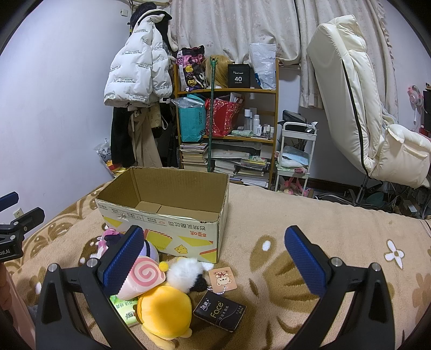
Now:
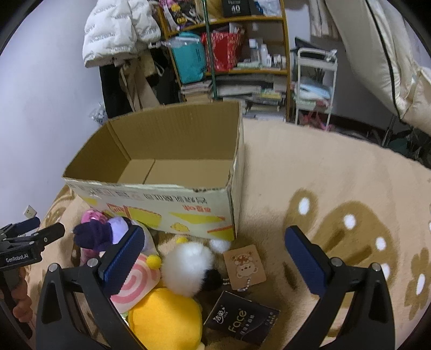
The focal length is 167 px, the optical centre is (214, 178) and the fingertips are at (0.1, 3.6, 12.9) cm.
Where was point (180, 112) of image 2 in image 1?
[188, 175]
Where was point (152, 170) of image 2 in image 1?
[160, 209]
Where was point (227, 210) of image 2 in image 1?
[215, 237]
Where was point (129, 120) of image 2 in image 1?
[149, 171]
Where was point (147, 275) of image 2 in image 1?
[158, 273]
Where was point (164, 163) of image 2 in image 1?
[169, 207]
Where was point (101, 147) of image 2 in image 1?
[124, 186]
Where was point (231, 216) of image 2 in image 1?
[216, 242]
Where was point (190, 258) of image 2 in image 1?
[189, 264]
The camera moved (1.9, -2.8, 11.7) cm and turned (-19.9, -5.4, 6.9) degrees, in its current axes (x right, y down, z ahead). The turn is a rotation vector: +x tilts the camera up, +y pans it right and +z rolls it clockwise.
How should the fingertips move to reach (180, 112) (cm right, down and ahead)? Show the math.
Match in image 1: (188, 175)
Lens distortion: too large to triangulate
Depth ~ 22.8 cm
Right of the camera ~ -5.1 cm
Down from the camera ~ -9.7 cm
Offset = (right, down, depth) - fingertips = (-5.1, -9.7, 22.8) - (0.1, 3.6, 12.9) = (-5.2, -13.3, 9.9) cm
Between the fingers? no
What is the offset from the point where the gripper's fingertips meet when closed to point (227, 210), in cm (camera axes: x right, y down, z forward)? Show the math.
Match in image 1: (215, 237)
Lens distortion: too large to triangulate
Depth ~ 13.7 cm
Right of the camera = (x - centre x) * depth / focal length = (227 - 214) * 13.7 / 167 = 1.1 cm
Down from the camera = (y - centre y) * depth / focal length = (210 - 178) * 13.7 / 167 = 2.6 cm
Offset = (right, down, depth) - fingertips = (1.1, 2.6, 13.7) - (0.1, 3.6, 12.9) = (1.0, -1.0, 0.8) cm
Between the fingers? maybe
